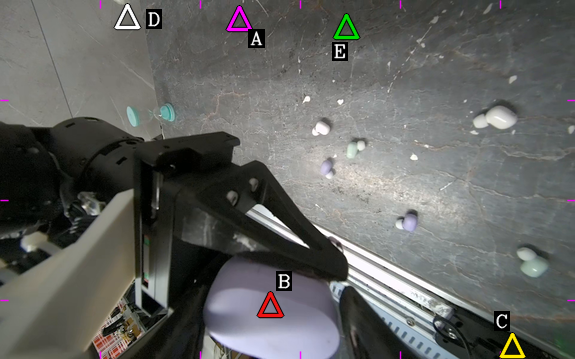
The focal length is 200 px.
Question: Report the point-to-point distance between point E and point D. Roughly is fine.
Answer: 604 mm.

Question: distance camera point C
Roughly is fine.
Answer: 237 mm.

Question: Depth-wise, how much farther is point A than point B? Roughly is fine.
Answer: 251 mm.

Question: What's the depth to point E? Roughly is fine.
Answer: 244 mm.

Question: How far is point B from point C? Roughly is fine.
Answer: 350 mm.

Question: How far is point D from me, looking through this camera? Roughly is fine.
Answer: 531 mm.

